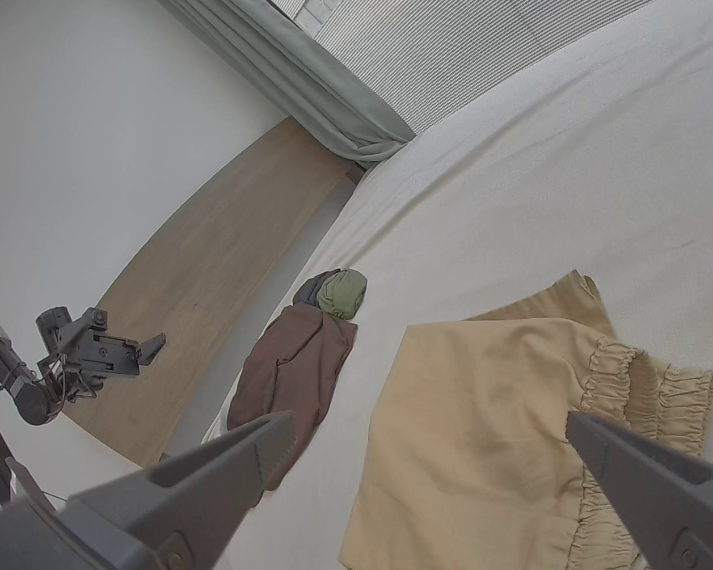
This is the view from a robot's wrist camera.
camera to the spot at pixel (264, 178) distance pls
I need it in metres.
1.16 m
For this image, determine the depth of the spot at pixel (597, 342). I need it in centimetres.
13 cm
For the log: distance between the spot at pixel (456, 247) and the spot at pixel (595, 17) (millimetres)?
1106 mm
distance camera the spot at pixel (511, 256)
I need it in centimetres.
29 cm
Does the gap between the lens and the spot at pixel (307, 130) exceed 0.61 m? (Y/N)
Y
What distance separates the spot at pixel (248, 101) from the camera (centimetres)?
124 cm
